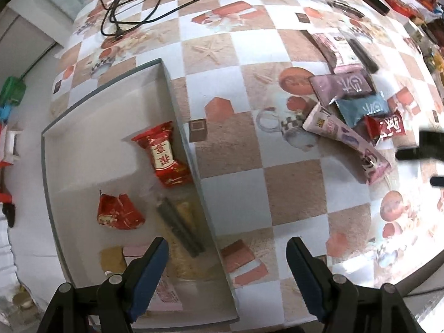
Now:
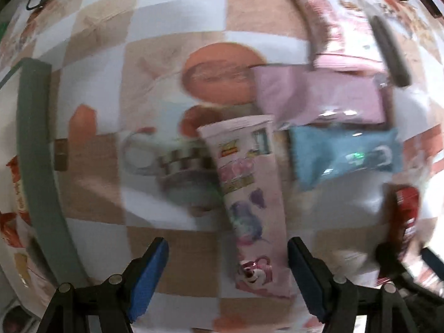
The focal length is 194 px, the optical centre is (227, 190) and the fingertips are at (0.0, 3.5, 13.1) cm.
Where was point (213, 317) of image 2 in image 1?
[326, 238]
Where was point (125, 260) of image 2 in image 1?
[266, 192]
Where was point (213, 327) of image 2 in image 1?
[327, 251]
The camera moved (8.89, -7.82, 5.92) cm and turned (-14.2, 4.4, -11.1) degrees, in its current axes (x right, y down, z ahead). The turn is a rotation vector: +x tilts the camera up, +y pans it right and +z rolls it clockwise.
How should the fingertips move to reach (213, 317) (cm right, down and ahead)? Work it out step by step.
Match in image 1: (326, 238)
Lens distortion: too large to triangulate
Depth by eye ≈ 12.3 cm
Right of the camera ≈ -1.1 cm
Down from the camera ≈ 9.6 cm
From the fingertips = (right, down, depth) − fingertips = (-1.1, 9.6, 12.3) − (0.0, 3.5, 13.1) = (-1.1, 6.1, -0.8) cm
If I closed now, would that point be between the fingertips? no
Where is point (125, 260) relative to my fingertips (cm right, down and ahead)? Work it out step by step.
Match in image 1: (266, 192)
Lens distortion: too large to triangulate
Depth by eye ≈ 11.1 cm
Right of the camera ≈ -6.8 cm
Down from the camera ≈ 4.7 cm
From the fingertips = (right, down, depth) − fingertips = (-6.8, 4.7, 11.1) − (0.0, 3.5, 13.1) = (-6.8, 1.2, -2.0) cm
If I closed now, would that point be between the fingertips? no
